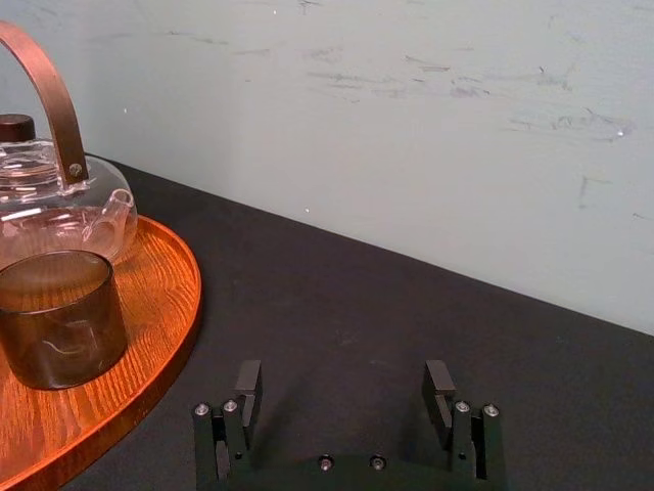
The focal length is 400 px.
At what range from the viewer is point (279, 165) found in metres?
0.445

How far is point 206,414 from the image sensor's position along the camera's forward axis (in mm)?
152

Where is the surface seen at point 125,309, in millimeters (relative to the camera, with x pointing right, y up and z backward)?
(-158, -45, -310)

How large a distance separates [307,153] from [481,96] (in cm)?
17.8

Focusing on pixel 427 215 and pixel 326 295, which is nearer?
pixel 326 295

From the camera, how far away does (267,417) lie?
9.29 inches

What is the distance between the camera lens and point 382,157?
386 millimetres

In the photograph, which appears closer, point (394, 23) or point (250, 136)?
point (394, 23)

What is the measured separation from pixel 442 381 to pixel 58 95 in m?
0.295

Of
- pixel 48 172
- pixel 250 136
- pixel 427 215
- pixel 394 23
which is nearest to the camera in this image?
pixel 48 172

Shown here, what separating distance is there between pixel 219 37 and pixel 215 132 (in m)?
0.101

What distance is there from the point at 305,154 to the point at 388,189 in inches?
3.85

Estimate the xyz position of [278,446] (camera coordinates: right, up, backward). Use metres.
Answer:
(-0.028, -0.107, -0.221)

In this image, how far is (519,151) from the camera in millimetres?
329

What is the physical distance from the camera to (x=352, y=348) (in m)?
0.294

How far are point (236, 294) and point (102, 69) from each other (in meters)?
0.388

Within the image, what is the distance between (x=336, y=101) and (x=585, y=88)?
0.204 meters

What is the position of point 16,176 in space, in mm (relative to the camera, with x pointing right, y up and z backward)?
(-223, 54, -285)

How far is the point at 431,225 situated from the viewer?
391 mm

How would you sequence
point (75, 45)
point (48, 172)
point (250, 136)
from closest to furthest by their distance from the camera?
point (48, 172), point (250, 136), point (75, 45)

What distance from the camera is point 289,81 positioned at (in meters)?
0.399

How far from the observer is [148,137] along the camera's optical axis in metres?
0.525

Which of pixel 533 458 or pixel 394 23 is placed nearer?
pixel 533 458
